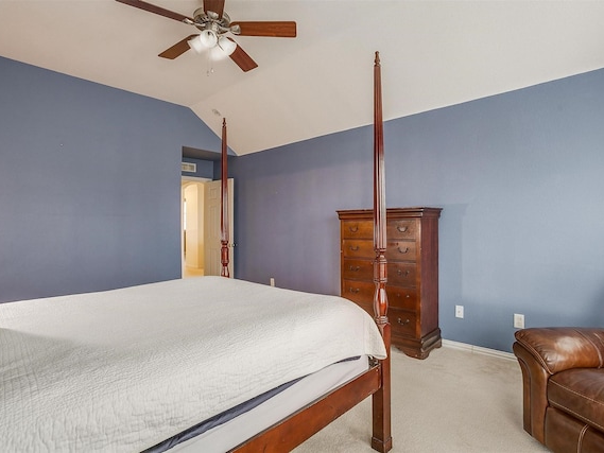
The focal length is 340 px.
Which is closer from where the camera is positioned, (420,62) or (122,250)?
(420,62)

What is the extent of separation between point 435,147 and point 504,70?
2.85 feet

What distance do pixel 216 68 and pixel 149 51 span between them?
685mm

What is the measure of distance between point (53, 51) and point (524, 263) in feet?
15.9

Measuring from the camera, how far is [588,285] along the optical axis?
102 inches

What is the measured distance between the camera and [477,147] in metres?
3.15

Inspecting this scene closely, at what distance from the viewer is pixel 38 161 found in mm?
3703

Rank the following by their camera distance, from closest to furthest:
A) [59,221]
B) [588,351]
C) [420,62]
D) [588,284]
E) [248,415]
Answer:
[248,415]
[588,351]
[588,284]
[420,62]
[59,221]

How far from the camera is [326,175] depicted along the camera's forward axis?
4.44m

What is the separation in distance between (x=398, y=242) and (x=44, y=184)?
3.81 metres

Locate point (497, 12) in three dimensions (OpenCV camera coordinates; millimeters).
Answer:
(1445, -1585, 2454)

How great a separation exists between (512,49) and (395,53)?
3.07 ft

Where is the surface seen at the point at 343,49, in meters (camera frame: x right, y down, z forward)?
(0.40, -1.70, 3.21)

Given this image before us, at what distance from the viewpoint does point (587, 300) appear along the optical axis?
102 inches

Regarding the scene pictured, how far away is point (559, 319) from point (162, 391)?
120 inches

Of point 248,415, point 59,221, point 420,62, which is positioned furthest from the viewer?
point 59,221

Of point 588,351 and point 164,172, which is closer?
point 588,351

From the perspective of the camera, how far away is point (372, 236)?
11.0ft

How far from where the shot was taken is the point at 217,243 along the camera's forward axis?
5960 millimetres

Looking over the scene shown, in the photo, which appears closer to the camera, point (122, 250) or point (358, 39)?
point (358, 39)

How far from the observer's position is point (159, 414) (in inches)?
37.4

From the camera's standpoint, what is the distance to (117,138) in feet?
14.0

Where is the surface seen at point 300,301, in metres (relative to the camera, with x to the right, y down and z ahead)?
(0.00, 0.39, 1.75)
